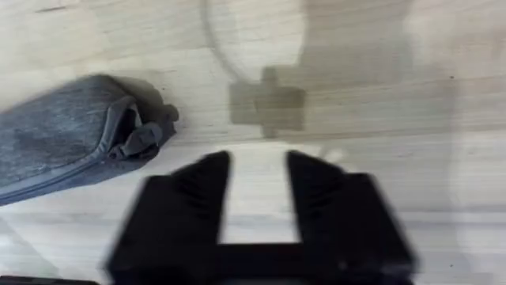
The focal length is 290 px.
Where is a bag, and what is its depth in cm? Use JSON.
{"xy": [80, 137], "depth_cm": 21.8}
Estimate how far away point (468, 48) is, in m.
0.194
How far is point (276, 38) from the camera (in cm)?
21.1
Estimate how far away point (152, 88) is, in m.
0.251
